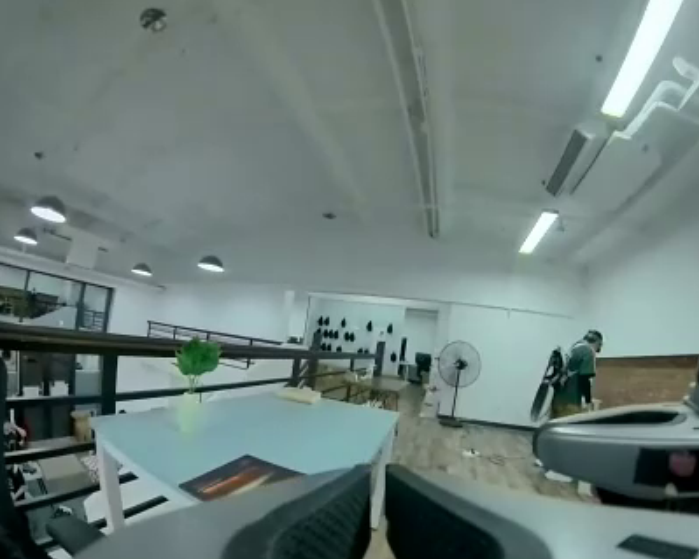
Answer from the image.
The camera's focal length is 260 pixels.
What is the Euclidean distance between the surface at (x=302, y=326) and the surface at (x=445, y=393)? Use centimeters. Looks like 319.8 cm.
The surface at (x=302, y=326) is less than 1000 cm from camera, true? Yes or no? Yes
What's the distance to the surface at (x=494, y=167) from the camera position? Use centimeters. Looks like 295.0 cm.
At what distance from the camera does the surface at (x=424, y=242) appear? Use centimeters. Depth: 485.2 cm.
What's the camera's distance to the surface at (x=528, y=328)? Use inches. Maybe 154.8 in.
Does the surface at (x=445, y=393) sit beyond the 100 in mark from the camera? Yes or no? Yes
